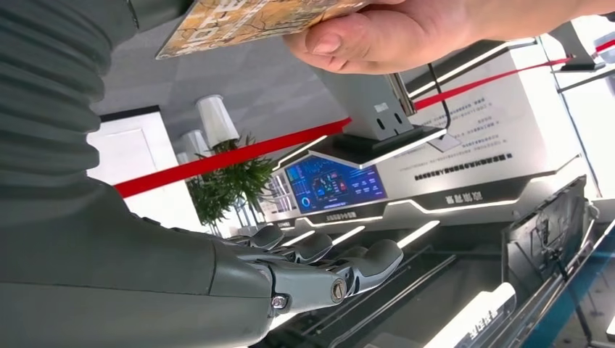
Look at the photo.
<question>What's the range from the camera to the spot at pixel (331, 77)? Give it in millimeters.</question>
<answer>1379 millimeters</answer>
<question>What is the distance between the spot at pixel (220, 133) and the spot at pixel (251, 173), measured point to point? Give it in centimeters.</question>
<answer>45.2 centimeters</answer>
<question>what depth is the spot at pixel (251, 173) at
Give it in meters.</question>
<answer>2.946 meters</answer>
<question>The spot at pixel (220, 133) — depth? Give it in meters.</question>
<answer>2.888 meters</answer>
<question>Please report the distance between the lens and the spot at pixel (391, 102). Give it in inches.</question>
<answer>52.5 inches</answer>
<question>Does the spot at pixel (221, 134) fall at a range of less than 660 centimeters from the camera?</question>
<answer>yes</answer>
